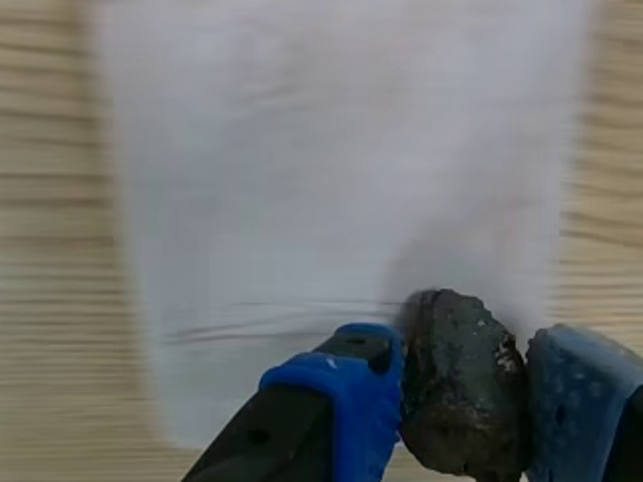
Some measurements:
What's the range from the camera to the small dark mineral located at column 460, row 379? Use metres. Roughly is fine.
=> Approximately 0.13 m.
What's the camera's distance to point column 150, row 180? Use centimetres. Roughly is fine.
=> About 11 cm.
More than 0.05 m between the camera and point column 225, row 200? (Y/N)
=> Y.
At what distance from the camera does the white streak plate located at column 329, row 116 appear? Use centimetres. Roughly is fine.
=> That's 11 cm.
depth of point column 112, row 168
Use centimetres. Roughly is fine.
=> Approximately 12 cm.
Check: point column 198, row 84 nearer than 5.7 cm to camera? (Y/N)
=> N.
